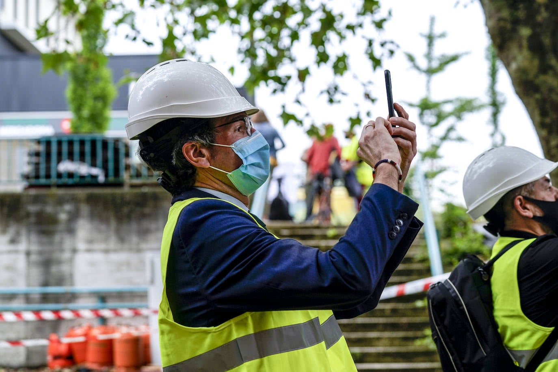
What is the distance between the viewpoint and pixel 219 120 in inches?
71.5

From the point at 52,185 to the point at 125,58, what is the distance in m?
15.7

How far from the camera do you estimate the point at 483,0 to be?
372 cm

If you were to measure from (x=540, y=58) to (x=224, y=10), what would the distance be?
10.5ft

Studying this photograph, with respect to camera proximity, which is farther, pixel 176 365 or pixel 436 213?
pixel 436 213

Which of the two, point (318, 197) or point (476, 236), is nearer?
point (476, 236)

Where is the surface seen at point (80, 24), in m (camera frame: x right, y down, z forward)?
(-1.85, -1.51, 5.45)

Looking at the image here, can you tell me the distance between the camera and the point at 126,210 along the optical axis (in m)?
9.27

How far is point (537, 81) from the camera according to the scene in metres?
3.50

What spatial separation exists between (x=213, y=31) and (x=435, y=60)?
43.9ft

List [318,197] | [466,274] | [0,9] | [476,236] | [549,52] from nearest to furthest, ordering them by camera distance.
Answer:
[466,274]
[549,52]
[476,236]
[318,197]
[0,9]

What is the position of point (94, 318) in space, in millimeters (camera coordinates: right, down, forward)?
(-2841, 2036, 8969)

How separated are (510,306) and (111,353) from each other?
6.79 meters

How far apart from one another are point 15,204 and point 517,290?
859 centimetres

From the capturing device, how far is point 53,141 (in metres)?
9.76

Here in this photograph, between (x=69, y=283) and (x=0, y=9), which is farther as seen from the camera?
(x=0, y=9)

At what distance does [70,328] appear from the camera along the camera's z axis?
29.1 feet

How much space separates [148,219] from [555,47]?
7000 millimetres

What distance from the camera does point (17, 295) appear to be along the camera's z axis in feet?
29.5

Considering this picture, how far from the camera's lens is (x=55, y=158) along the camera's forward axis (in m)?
9.72

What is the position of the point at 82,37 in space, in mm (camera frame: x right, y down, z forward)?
(-5028, -3793, 14922)

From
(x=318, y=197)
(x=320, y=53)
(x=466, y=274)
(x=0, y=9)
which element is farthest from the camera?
(x=0, y=9)

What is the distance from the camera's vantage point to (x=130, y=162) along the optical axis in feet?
32.9
